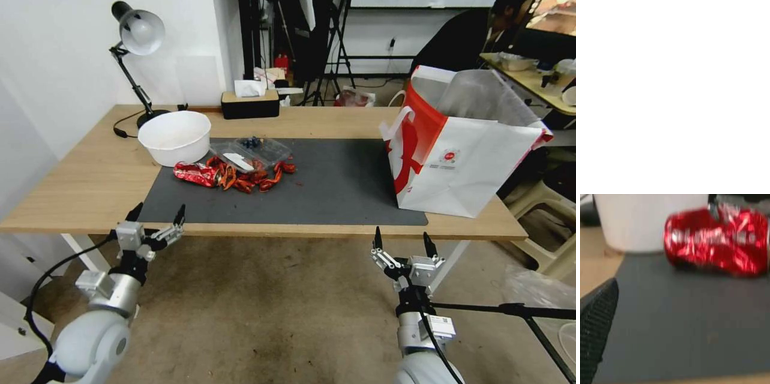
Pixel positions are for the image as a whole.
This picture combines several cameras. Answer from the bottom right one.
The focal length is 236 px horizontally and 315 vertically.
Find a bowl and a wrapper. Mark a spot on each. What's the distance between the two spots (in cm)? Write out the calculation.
Bowl: pixel (651, 208), depth ≈ 35.4 cm
Wrapper: pixel (716, 242), depth ≈ 31.5 cm
Offset across the image ≈ 10.3 cm
Depth offset = 35.4 − 31.5 = 3.9 cm
Straight-line distance = √(offset across the image² + depth offset²) = √(10.3² + 3.9²) = 11.0 cm
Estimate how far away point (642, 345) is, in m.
0.212
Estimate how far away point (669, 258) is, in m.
0.322
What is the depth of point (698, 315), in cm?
24.8
